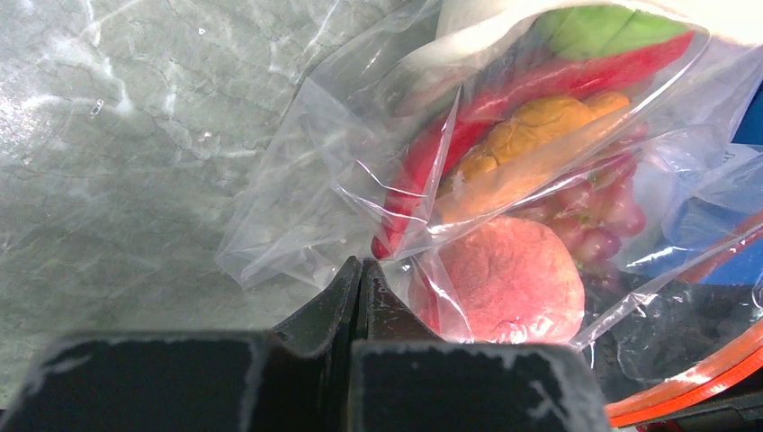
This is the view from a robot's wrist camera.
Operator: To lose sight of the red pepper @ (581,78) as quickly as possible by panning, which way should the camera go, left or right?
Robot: left
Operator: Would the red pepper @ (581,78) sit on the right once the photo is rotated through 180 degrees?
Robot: no
